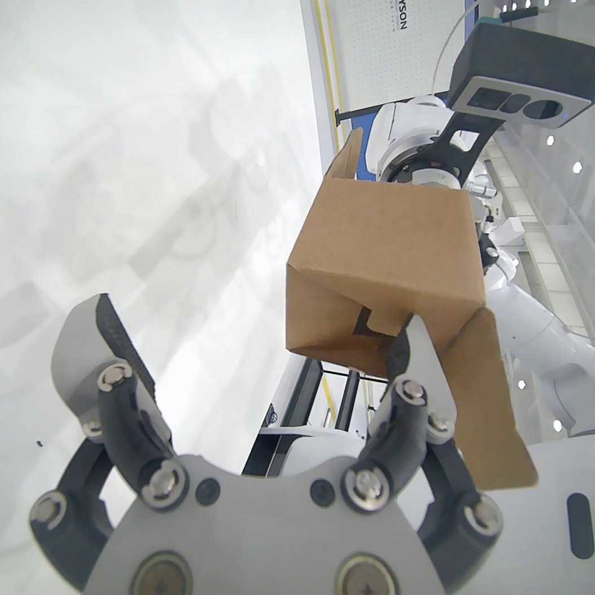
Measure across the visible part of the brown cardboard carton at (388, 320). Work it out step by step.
True size ~ 10.4 cm
Endpoints: (287, 345), (484, 297)
Size in the image = sqrt((484 - 287)**2 + (345 - 297)**2) = 203 px
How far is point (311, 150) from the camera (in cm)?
50.4
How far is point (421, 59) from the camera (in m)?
2.10
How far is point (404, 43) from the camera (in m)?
2.06
